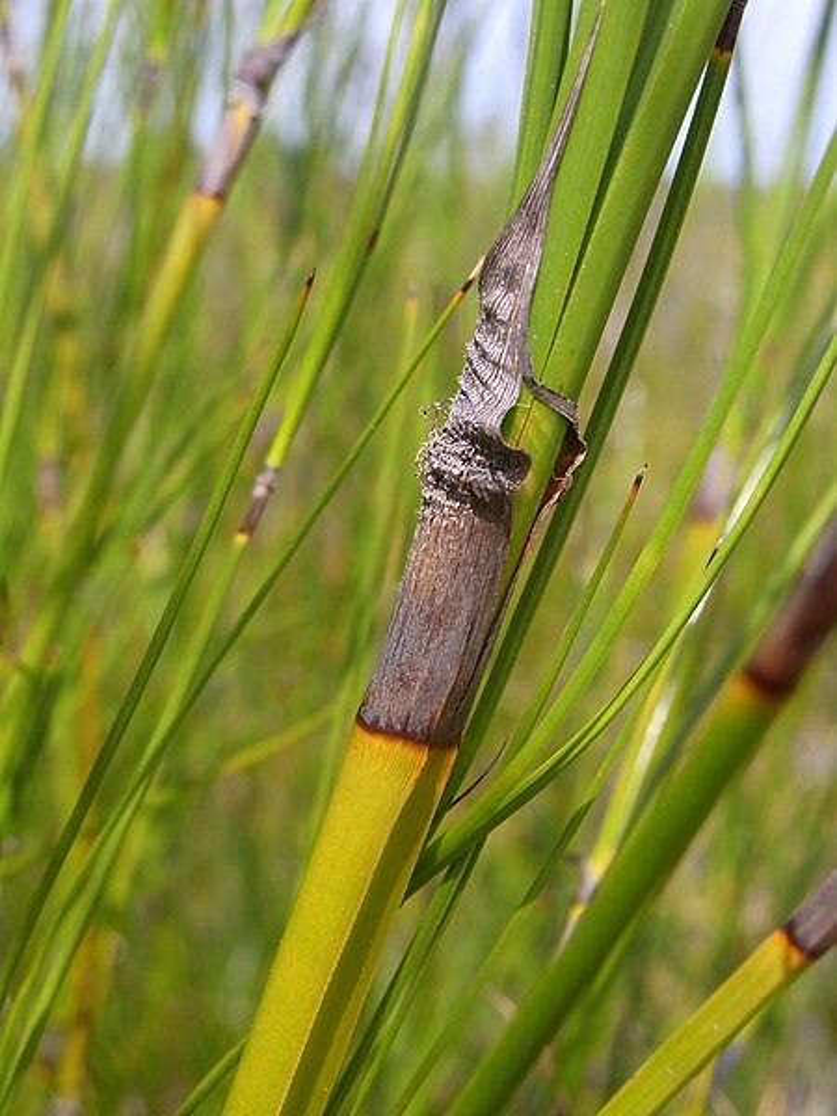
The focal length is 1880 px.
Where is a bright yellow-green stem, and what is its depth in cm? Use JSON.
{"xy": [341, 923], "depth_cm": 13.6}
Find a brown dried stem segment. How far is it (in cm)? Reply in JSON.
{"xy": [471, 493], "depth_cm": 13.3}
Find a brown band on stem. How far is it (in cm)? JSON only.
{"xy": [242, 114], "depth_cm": 21.4}
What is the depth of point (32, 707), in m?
0.201
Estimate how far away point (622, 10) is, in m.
0.126
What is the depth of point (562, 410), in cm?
13.2
